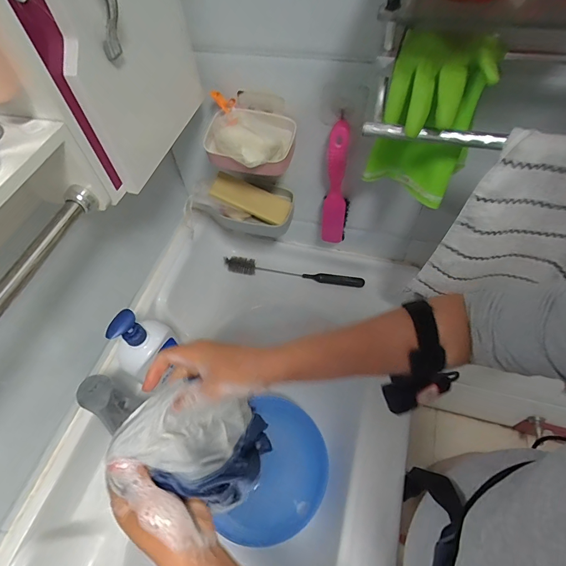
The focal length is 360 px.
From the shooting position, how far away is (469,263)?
0.48 metres

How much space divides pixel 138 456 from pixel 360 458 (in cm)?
36.2

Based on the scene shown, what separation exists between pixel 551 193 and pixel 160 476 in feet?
1.60

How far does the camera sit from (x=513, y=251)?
0.47m

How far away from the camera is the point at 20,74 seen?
29.0cm

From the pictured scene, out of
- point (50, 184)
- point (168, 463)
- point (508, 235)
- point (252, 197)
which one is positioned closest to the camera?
point (168, 463)

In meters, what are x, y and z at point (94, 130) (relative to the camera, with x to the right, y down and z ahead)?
(-0.182, -0.147, 0.352)

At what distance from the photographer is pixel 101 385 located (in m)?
0.48

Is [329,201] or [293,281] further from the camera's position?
[293,281]

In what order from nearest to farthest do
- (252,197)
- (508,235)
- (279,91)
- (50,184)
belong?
(50,184)
(508,235)
(279,91)
(252,197)

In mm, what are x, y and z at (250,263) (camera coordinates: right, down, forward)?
(-68, -41, 763)

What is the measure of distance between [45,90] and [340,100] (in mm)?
354

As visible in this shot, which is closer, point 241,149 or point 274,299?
point 241,149

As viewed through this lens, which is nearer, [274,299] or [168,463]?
[168,463]

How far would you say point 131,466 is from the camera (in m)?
0.32

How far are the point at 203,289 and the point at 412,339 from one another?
1.569 ft

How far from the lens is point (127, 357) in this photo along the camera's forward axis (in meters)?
0.56

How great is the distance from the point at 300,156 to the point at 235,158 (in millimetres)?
137

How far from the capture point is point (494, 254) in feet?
1.56

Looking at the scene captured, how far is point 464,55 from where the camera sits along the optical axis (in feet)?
1.20

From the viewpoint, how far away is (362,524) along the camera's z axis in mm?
531

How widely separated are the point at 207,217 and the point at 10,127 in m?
0.45

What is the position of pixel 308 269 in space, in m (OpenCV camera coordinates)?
(0.054, -0.027, 0.756)
